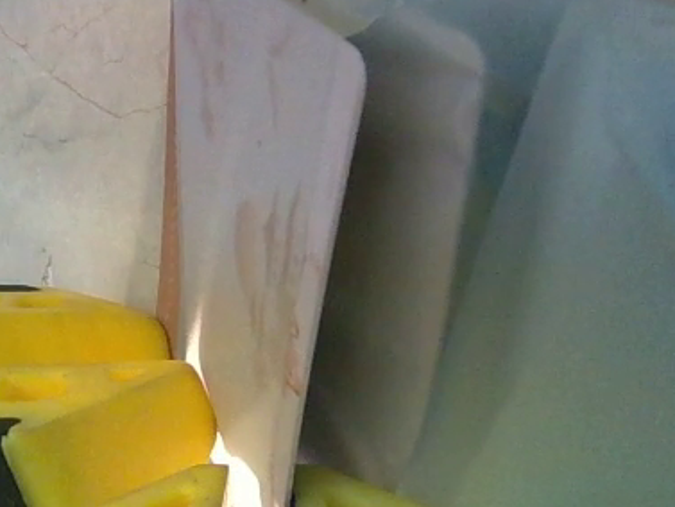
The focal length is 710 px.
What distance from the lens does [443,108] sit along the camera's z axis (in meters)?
0.094

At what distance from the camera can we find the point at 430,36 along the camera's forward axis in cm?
9.4

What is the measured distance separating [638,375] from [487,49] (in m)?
0.042

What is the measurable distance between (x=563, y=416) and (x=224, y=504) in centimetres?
4.1

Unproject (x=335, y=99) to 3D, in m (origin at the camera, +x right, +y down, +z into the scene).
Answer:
(0.000, -0.019, 0.087)

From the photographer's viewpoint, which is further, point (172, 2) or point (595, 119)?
point (172, 2)

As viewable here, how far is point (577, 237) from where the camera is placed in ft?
0.270

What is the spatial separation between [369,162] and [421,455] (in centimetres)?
4.2

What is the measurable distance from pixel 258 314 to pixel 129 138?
0.207 ft

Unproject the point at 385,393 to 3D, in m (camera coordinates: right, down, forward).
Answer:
(0.007, 0.020, 0.106)

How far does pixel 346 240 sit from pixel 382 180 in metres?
0.012

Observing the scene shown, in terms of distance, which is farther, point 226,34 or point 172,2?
point 172,2

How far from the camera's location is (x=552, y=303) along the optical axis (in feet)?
0.279

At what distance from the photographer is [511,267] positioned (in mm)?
89

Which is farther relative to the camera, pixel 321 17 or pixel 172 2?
pixel 172 2

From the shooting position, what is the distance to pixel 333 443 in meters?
0.114

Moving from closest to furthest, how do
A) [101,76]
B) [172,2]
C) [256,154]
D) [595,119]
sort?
1. [595,119]
2. [256,154]
3. [172,2]
4. [101,76]

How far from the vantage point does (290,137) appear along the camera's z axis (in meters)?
0.095

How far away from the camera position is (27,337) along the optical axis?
0.135m

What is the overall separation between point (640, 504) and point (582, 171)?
1.41 inches

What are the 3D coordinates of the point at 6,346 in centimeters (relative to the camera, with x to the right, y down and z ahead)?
(-6.6, 1.9, 13.4)

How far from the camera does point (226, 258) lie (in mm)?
111

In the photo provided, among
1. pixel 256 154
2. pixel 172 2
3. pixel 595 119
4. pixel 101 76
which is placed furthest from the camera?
pixel 101 76
